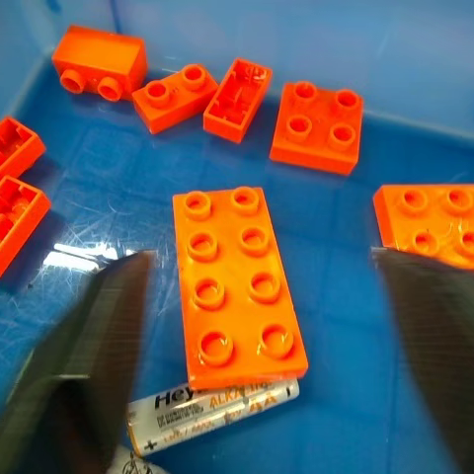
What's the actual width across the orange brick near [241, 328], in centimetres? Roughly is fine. 3 cm.
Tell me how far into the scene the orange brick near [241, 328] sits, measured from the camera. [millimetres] 114 mm.
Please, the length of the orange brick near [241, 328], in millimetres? 65 mm.
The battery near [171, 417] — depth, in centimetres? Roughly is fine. 11 cm.
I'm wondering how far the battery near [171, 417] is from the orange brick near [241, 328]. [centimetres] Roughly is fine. 3 cm.
